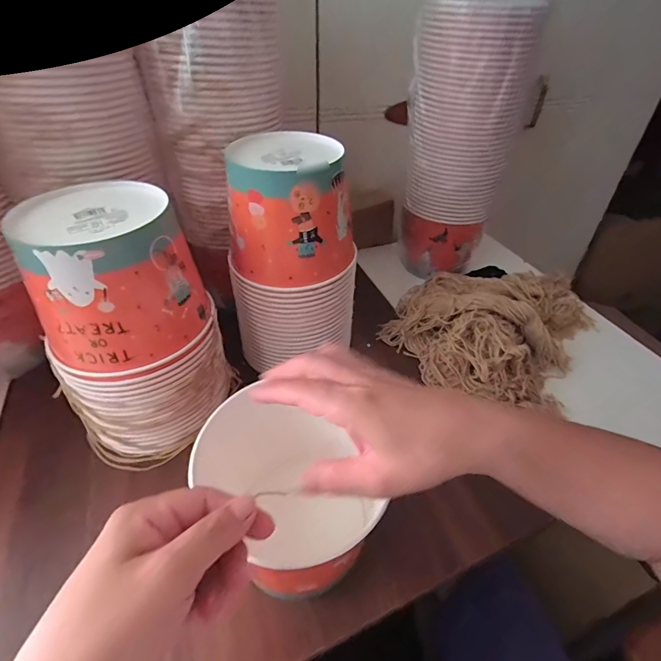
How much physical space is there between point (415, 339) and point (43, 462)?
494 millimetres

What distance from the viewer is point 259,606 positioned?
1.238 feet

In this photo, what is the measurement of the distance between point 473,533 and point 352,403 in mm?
268

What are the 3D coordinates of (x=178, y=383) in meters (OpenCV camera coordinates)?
(-0.164, 0.056, 0.443)

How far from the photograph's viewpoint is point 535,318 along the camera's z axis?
56.7 cm

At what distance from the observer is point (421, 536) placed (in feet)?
1.383

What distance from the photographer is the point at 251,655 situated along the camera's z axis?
1.169ft

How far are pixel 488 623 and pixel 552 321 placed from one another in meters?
0.446

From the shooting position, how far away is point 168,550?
0.639 ft

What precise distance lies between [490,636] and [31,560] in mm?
554

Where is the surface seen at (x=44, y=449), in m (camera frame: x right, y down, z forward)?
(-0.330, 0.136, 0.488)

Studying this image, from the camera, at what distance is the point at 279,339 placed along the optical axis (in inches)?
20.98

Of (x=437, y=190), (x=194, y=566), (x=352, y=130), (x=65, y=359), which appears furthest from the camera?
(x=352, y=130)

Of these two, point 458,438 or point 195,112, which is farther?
point 195,112

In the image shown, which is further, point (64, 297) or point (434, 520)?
point (434, 520)

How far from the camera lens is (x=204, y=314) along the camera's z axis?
1.436 feet

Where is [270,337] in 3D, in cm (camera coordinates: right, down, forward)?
(-7.9, 0.7, 53.5)

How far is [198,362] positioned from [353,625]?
0.292 m

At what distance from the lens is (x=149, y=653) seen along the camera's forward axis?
0.175 m

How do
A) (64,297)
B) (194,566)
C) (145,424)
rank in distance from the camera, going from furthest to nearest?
1. (145,424)
2. (64,297)
3. (194,566)

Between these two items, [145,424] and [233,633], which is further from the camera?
[145,424]

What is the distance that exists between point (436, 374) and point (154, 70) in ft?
1.653

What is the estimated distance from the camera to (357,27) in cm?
59.9
